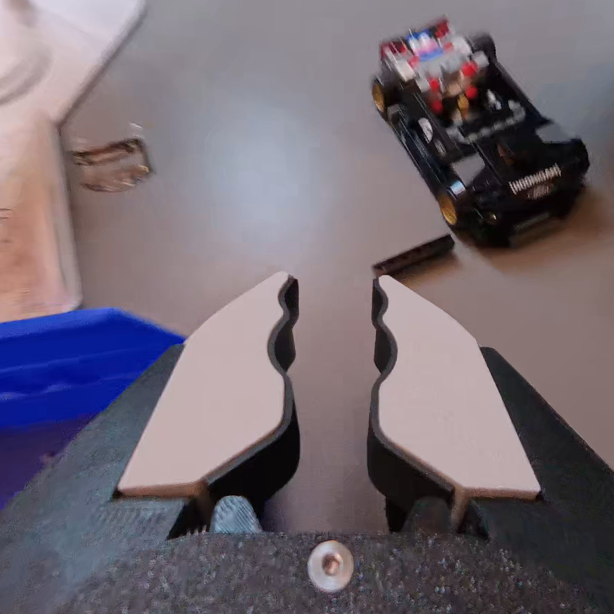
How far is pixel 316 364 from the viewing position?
20.8 centimetres

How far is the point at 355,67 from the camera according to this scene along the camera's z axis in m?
0.273

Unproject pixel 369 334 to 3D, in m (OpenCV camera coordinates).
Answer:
(0.037, 0.015, 0.209)

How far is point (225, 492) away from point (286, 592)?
0.071 ft

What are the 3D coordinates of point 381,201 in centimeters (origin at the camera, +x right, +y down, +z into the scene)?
(4.9, -6.7, 23.4)

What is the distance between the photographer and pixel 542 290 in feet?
0.654

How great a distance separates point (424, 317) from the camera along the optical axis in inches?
3.99

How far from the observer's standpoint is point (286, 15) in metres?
0.301

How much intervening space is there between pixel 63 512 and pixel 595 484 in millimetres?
86

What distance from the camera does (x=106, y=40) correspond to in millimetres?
317

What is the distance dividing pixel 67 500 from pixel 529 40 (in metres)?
0.353

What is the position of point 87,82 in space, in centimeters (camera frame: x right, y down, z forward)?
(-16.6, -17.4, 30.7)

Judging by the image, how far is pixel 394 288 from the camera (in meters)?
0.115

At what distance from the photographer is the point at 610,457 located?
0.169 m

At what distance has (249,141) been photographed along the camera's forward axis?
10.50 inches
